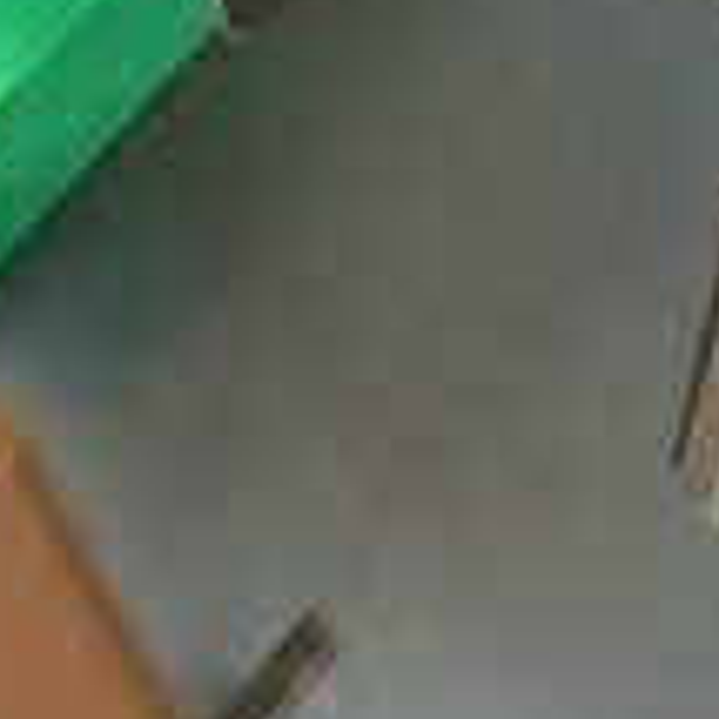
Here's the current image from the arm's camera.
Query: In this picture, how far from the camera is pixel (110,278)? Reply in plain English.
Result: 24.1 cm, roughly.
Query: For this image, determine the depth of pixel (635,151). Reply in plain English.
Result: It's about 28.4 cm away.
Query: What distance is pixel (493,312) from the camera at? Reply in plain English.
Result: Pixel (493,312) sits about 26.2 cm away.
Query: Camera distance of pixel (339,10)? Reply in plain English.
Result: Close to 27.2 cm.
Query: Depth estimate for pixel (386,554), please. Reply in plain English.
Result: About 24.0 cm.
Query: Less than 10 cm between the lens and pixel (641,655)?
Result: No
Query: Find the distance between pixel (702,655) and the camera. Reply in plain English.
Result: 25.2 cm.
